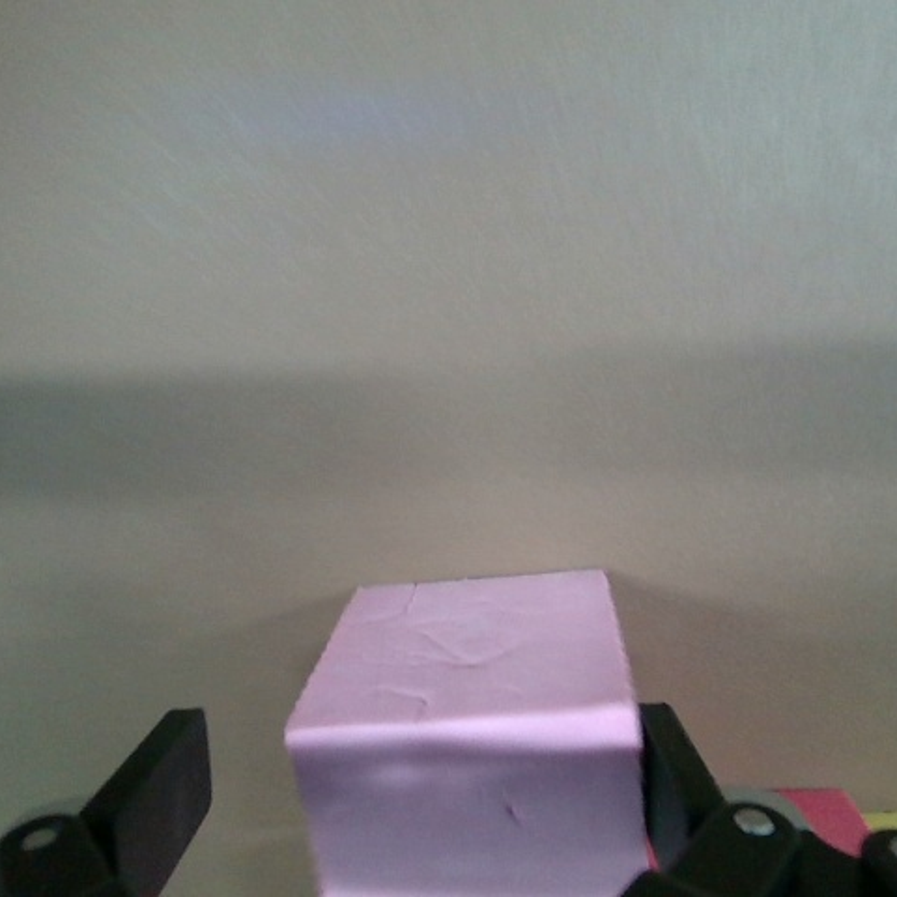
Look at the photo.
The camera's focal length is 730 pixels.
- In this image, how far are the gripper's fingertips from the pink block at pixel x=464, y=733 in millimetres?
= 35
